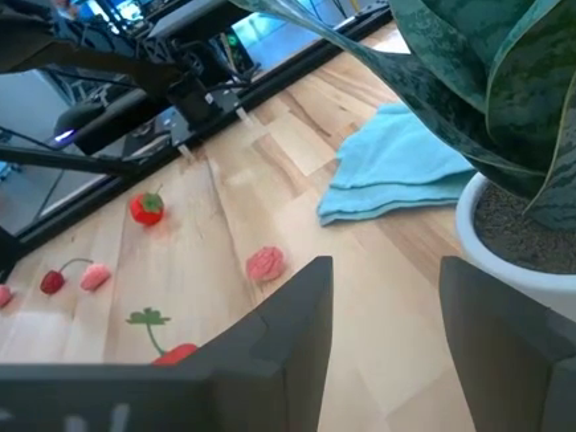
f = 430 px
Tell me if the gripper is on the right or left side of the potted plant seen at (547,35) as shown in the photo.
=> left
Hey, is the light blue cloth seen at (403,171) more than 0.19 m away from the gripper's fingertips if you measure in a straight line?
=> yes
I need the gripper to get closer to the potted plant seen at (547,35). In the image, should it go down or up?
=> up
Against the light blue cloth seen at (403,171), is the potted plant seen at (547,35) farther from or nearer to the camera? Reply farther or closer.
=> closer
